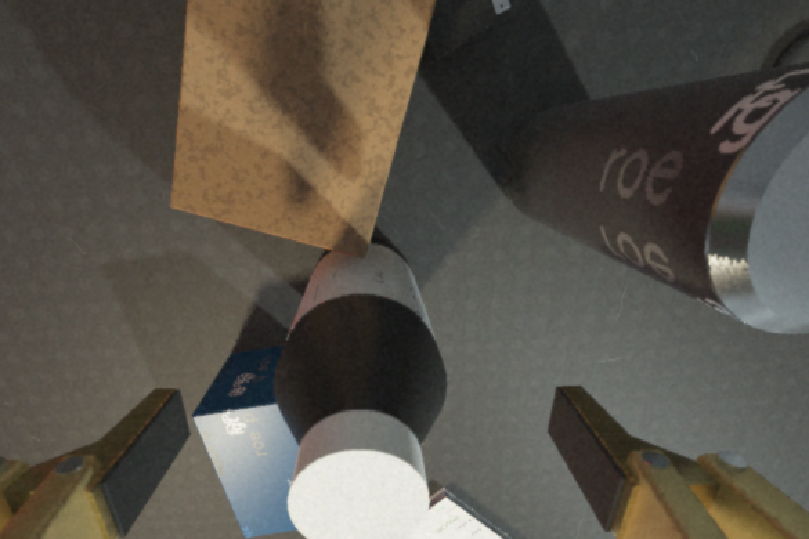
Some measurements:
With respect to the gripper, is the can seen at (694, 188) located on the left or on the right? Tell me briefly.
Right, as far as I can tell.

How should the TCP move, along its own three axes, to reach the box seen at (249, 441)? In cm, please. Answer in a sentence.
Travel 5.6 centimeters left, 5.8 centimeters down and 5.6 centimeters forward.

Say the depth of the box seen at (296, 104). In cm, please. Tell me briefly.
Roughly 13.2 centimeters.

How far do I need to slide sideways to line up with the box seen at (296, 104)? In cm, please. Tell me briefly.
Just about 2.4 centimeters left.

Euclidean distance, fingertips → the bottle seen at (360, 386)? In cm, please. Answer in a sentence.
I'd put it at 1.3 centimeters.

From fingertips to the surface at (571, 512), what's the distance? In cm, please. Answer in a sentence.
That's about 25.6 centimeters.

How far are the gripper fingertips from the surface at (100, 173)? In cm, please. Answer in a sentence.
That's about 17.6 centimeters.

